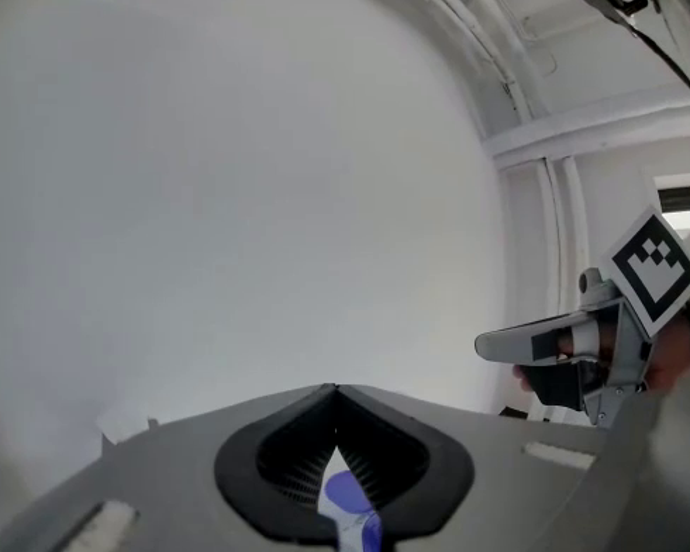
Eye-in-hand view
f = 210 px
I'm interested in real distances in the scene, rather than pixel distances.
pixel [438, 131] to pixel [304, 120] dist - 0.69 meters
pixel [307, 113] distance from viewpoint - 0.48 meters
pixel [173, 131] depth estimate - 0.31 meters
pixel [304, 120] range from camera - 0.48 meters
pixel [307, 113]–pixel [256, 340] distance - 0.58 meters
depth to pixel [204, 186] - 0.36 meters
